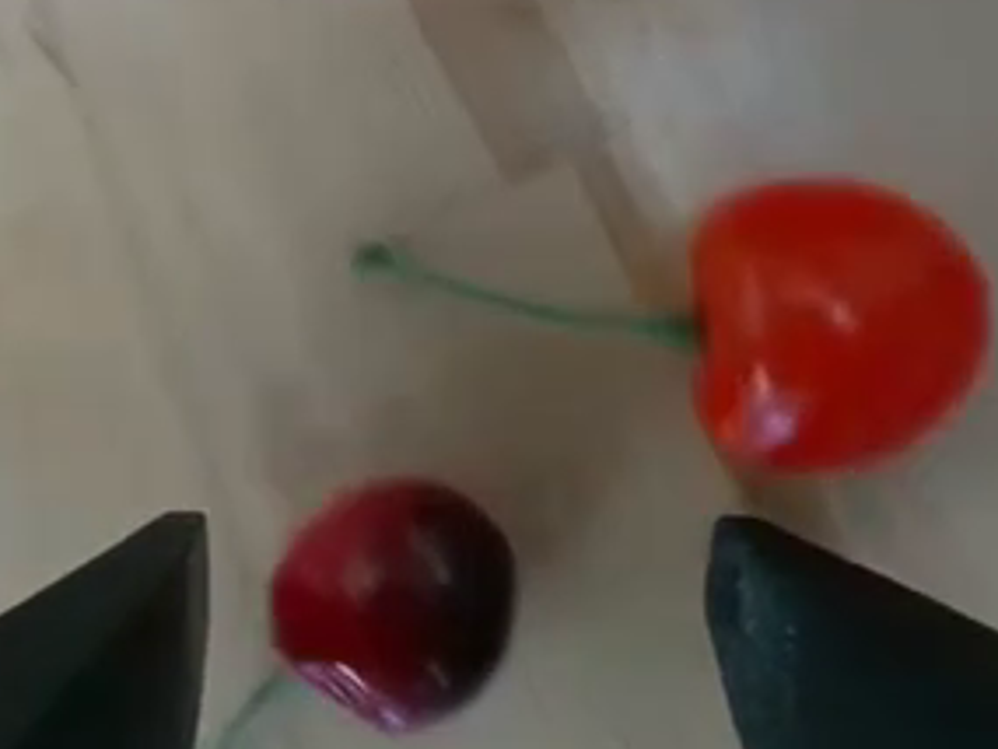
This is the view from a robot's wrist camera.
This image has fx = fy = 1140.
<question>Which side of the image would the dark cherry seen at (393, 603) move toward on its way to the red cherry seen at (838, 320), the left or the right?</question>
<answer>right</answer>
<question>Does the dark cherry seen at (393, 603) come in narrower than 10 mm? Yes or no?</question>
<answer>no</answer>
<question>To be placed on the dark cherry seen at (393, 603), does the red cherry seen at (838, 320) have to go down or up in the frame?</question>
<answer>down</answer>
